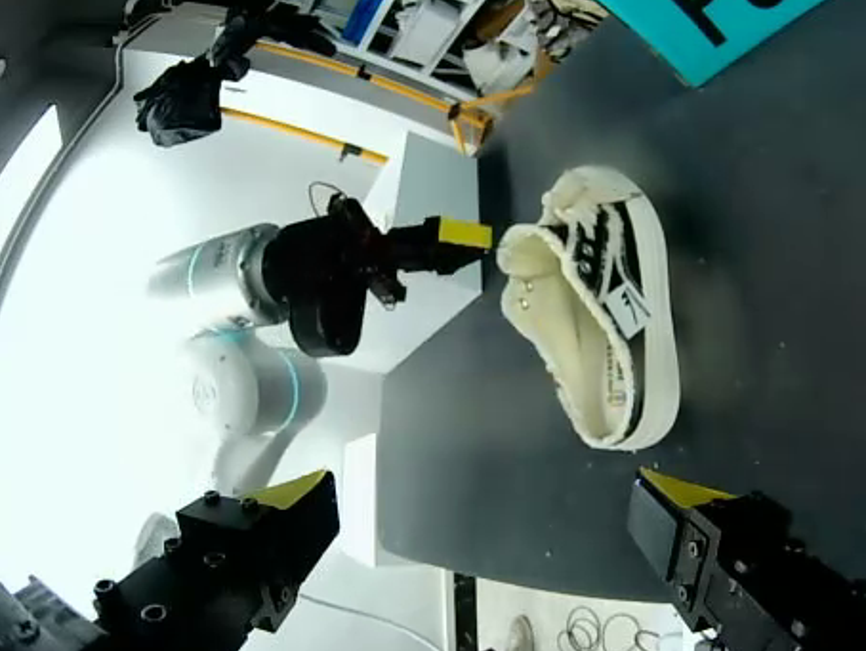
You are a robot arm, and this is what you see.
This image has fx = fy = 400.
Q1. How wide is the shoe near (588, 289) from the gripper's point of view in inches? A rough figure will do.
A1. Around 5 inches across.

